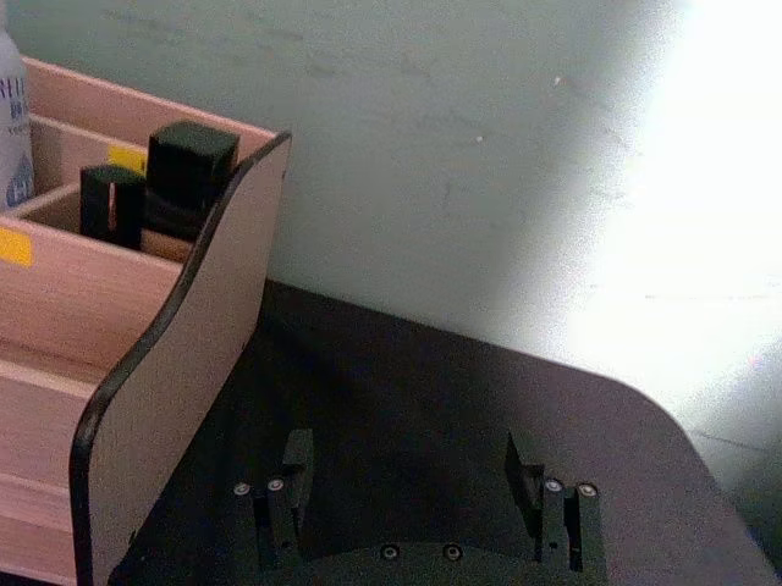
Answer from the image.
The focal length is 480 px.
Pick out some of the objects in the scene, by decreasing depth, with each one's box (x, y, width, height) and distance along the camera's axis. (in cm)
- wooden desktop organizer: [0, 59, 290, 526], 20.5 cm
- black box: [147, 121, 92, 90], 18.9 cm

